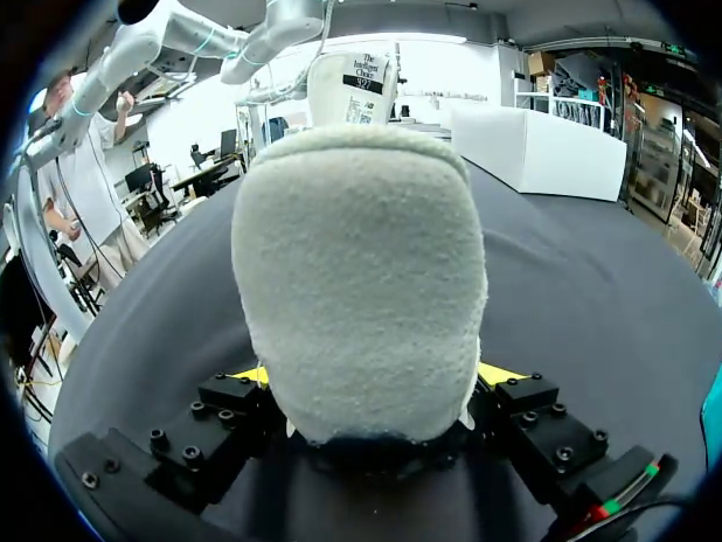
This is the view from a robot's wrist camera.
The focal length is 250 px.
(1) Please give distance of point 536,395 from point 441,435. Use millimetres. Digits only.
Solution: 34
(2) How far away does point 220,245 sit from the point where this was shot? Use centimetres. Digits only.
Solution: 28
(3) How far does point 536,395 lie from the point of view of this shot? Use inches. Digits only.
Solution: 2
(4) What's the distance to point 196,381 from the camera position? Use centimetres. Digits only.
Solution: 13
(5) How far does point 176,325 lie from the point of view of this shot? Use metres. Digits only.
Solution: 0.17
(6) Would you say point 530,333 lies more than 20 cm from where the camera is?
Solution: No.
